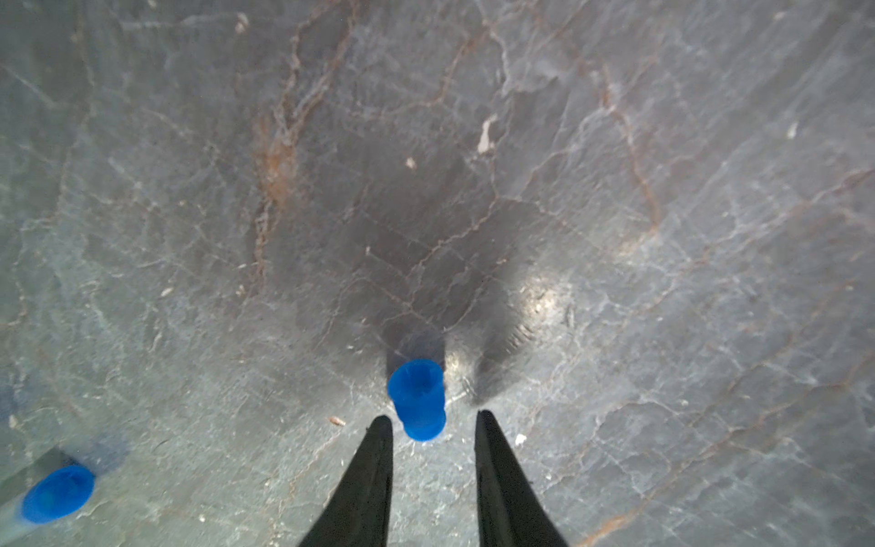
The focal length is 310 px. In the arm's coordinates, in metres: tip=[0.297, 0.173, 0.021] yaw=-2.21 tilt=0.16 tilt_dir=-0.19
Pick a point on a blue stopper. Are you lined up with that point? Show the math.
Blue stopper: at (417, 380)
Where the gripper would land: (432, 433)
Gap right in the picture ≈ -0.006 m
Gap up in the picture ≈ 0.016 m
Picture right, in the arm's axes = (cos(yaw), sin(yaw)) = (cos(-2.21), sin(-2.21)) = (-0.597, -0.803)
Picture up, in the arm's axes = (-sin(yaw), cos(yaw)) = (0.803, -0.597)
Move = gap right · picture right + gap up · picture up = -0.006 · (-0.597, -0.803) + 0.016 · (0.803, -0.597) = (0.016, -0.005) m
Goal = tip + move = (0.297, 0.173) + (0.016, -0.005) = (0.313, 0.168) m
Distance to move = √(0.016² + (-0.005)²) = 0.017 m
Lined up (within 0.02 m)? 0.017 < 0.02, so yes
